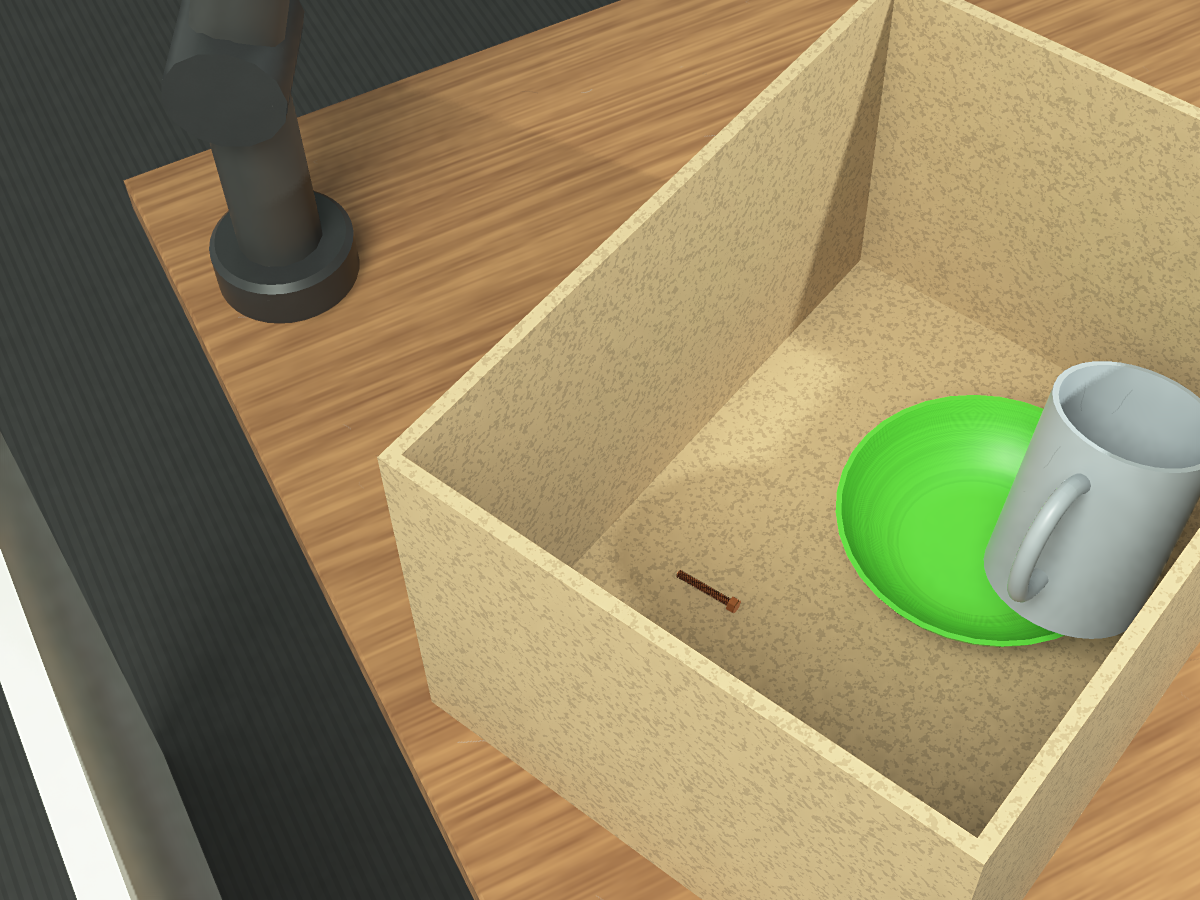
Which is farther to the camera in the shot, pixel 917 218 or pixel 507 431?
pixel 917 218

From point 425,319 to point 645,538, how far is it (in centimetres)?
21.2

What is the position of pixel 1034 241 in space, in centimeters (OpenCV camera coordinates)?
(24.3, -11.7, 99.9)

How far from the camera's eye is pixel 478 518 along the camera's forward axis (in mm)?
743

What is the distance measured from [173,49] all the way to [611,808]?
0.46 meters

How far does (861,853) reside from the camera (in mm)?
712

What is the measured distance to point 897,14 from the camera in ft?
3.12

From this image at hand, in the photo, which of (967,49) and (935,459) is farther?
(935,459)

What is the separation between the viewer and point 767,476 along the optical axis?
3.333ft

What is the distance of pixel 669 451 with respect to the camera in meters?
1.01

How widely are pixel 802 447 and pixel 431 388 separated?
223 millimetres

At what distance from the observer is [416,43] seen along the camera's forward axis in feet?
7.62

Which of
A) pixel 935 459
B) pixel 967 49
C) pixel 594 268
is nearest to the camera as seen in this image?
pixel 594 268

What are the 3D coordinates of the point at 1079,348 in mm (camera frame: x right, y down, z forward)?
(278, -59, 1034)

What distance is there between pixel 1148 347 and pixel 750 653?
28.4 centimetres

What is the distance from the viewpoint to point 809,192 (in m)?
0.99

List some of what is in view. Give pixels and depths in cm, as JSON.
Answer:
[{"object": "bolt", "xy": [710, 591], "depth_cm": 96.5}]

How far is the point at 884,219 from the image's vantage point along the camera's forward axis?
3.510 ft
